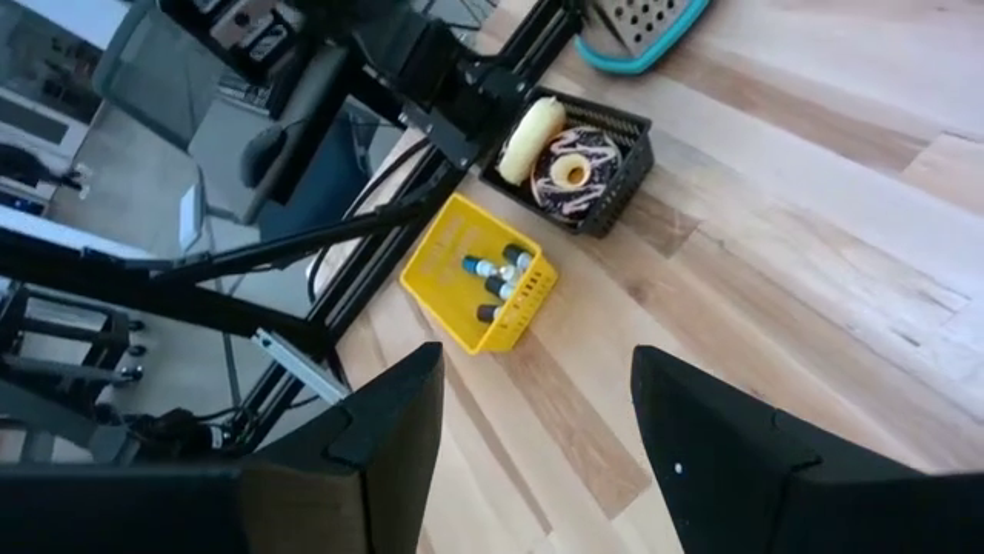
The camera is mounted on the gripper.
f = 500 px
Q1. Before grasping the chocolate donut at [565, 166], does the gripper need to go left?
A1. no

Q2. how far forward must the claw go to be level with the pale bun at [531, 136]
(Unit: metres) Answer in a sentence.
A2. Projected onto the approach axis, the distance from the fingertips to the pale bun at [531, 136] comes to 0.36m.

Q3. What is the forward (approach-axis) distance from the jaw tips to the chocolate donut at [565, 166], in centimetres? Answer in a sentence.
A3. The remaining forward travel before the fingers are even with the chocolate donut at [565, 166] is 36cm.

